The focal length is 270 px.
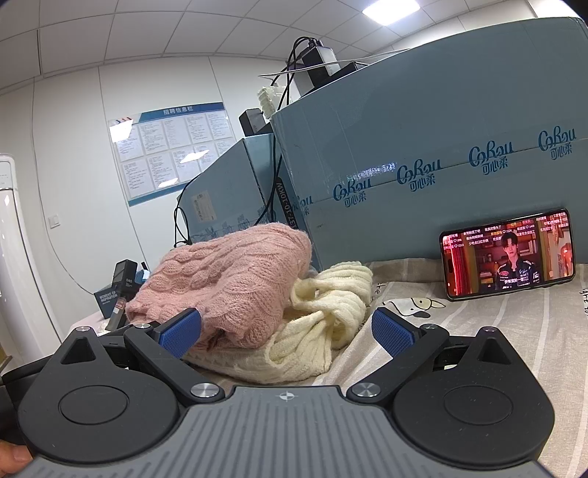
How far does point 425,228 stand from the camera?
281 mm

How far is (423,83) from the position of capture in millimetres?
227

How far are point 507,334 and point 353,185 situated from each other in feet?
0.77

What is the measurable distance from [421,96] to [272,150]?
0.27 meters

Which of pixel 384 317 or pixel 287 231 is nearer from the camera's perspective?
pixel 384 317

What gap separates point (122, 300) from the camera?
0.58 metres

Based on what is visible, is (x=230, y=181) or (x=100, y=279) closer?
(x=230, y=181)

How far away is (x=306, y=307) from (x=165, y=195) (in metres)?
2.10

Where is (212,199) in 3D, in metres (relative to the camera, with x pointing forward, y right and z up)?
(0.602, -0.162, 0.103)

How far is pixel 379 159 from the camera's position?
0.947 feet

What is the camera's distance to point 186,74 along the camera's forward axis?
2.19 m

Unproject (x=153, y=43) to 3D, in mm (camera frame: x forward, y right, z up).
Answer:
(1759, -1165, 1802)

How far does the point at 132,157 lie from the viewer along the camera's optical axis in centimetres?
189.1

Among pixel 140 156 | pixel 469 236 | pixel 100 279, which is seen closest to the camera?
pixel 469 236

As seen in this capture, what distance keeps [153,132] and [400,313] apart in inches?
93.17

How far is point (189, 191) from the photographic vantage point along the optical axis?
0.70 metres

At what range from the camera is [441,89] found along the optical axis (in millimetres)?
217

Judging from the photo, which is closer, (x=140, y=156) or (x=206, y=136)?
(x=140, y=156)

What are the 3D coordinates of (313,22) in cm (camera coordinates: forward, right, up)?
(219.4, 30.7, 235.3)

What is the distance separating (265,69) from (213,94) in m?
0.86

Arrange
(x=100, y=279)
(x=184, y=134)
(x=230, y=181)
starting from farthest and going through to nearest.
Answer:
(x=184, y=134) > (x=100, y=279) > (x=230, y=181)

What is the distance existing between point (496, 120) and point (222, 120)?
259.4cm

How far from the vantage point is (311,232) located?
0.38m
